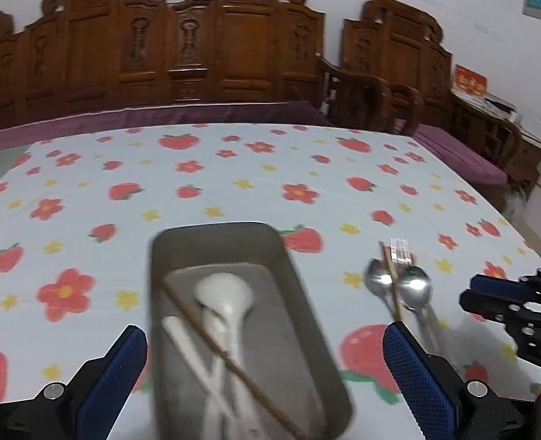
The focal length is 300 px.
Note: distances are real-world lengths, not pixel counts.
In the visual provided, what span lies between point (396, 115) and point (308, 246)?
848 millimetres

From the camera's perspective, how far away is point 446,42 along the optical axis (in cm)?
128.6

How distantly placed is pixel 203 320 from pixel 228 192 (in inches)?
8.70

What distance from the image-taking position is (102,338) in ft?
0.734

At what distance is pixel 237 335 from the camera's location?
0.237m

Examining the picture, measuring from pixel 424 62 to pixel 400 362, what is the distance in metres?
1.720

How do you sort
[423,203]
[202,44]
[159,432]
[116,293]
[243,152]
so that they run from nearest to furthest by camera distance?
1. [159,432]
2. [116,293]
3. [423,203]
4. [243,152]
5. [202,44]

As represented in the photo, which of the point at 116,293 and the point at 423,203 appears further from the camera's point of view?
the point at 423,203

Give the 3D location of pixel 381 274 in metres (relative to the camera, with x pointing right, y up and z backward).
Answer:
(0.120, -0.057, -0.306)

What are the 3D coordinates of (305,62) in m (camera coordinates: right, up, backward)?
(0.160, 0.717, -1.231)

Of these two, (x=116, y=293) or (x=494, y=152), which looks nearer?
(x=116, y=293)

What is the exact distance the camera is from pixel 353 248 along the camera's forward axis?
1.196ft

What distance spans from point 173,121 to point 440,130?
51.51 inches

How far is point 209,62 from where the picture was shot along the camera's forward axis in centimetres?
114.5

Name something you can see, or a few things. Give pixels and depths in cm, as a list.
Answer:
- white spoon [223,297]: 25.2 cm
- metal tray [312,328]: 21.8 cm
- fork [401,249]: 37.0 cm
- strawberry-print tablecloth [70,212]: 35.8 cm

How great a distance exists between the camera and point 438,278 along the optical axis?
0.337 metres

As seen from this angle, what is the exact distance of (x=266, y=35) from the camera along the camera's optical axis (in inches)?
45.26

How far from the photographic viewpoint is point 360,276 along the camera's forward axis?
32.6 cm
